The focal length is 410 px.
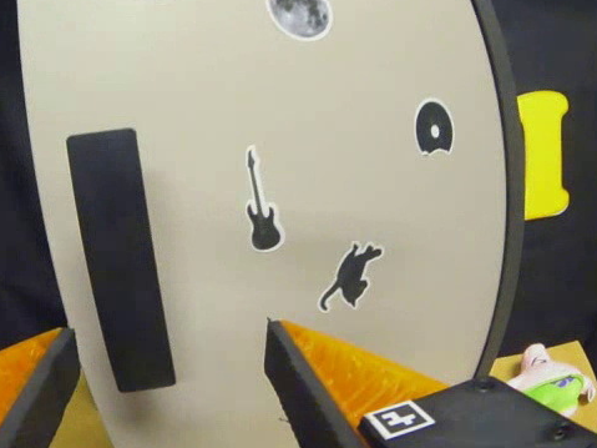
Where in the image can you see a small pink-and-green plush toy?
(549, 382)

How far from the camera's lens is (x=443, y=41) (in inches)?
10.32

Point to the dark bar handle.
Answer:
(119, 261)

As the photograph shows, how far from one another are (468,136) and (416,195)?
63 mm

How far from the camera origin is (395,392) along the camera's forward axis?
109 mm

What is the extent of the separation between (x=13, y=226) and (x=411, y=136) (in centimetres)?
107.9

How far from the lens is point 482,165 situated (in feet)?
0.93

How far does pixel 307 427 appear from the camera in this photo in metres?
0.11

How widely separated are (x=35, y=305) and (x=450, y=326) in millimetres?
1090

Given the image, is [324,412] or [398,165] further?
[398,165]

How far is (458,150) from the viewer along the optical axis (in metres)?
0.28

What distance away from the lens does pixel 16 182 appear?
87.6 cm

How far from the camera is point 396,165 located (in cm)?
27.5

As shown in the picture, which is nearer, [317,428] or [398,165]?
[317,428]

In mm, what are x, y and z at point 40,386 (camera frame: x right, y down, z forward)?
(-70, 60, 94)

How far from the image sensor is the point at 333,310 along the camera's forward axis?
0.948ft

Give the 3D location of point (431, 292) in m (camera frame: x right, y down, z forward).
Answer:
(0.108, 0.063, 0.303)

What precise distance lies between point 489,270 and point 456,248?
0.134ft
